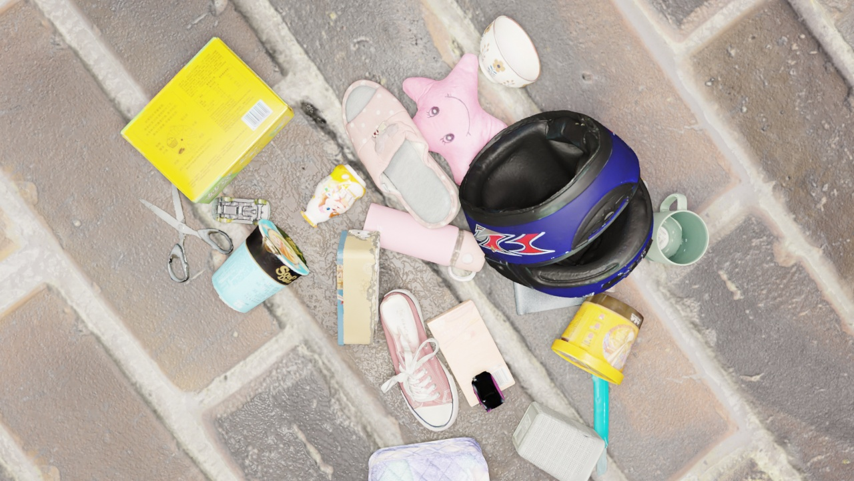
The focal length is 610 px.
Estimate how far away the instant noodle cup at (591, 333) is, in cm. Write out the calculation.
Opposite edges: (553, 341), (623, 376)
Real size ≈ 12.5 cm
Size in the image = √((623 - 553)² + (376 - 341)²) = 78 px
Distance = focal length · real size / size in the image = 610 · 12.5 / 78 = 97.8 cm
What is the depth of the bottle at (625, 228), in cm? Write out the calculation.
Opposite edges: (642, 179), (600, 292)
Real size ≈ 19.4 cm
Size in the image = √((642 - 600)² + (292 - 179)²) = 121 px
Distance = focal length · real size / size in the image = 610 · 19.4 / 121 = 97.8 cm
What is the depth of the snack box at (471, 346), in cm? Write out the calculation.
Opposite edges: (457, 304), (503, 390)
Real size ≈ 15.9 cm
Size in the image = √((503 - 457)² + (390 - 304)²) = 98 px
Distance = focal length · real size / size in the image = 610 · 15.9 / 98 = 99.0 cm
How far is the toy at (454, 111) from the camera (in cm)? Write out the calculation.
Opposite edges: (411, 77), (458, 185)
Real size ≈ 18.7 cm
Size in the image = √((458 - 411)² + (185 - 77)²) = 118 px
Distance = focal length · real size / size in the image = 610 · 18.7 / 118 = 96.7 cm
